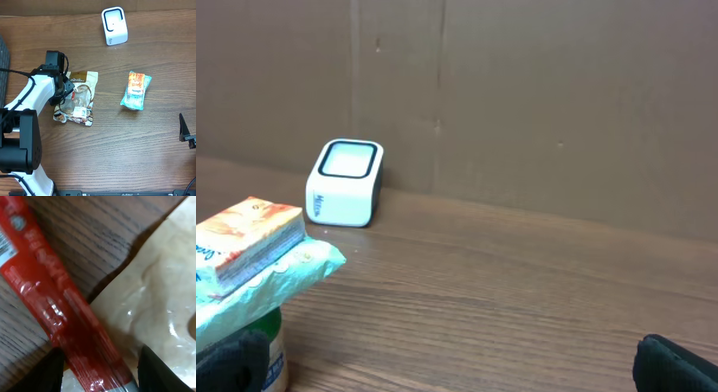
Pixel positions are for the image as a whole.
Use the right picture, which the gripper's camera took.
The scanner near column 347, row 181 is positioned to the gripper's left.
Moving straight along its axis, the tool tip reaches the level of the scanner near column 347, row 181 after 16 in.
